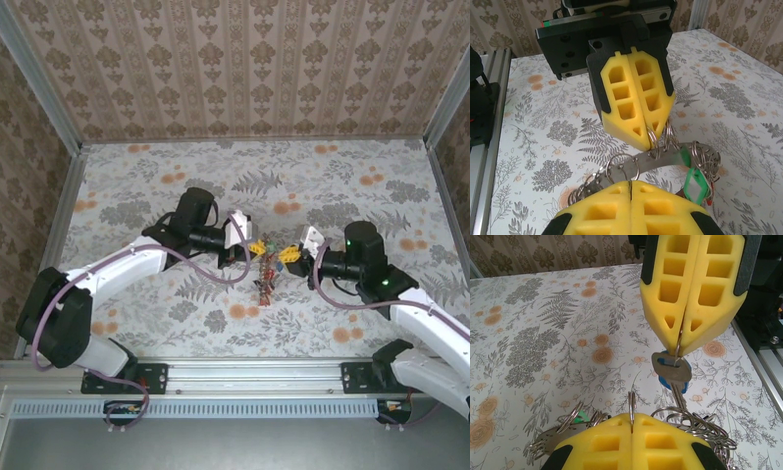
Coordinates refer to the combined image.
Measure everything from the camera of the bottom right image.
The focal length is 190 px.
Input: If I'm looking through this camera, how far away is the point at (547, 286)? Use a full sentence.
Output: The camera depth at the point at (547, 286) is 0.529 m.
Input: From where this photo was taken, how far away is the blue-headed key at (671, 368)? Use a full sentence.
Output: The range from the camera to the blue-headed key at (671, 368) is 0.106 m.
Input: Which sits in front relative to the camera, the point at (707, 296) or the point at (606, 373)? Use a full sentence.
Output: In the comparison between the point at (707, 296) and the point at (606, 373), the closer to the camera is the point at (707, 296).
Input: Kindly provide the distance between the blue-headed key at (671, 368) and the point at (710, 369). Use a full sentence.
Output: As the crow flies, the blue-headed key at (671, 368) to the point at (710, 369) is 0.238 m.
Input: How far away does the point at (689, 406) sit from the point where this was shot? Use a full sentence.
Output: The point at (689, 406) appears at a camera distance of 0.279 m.
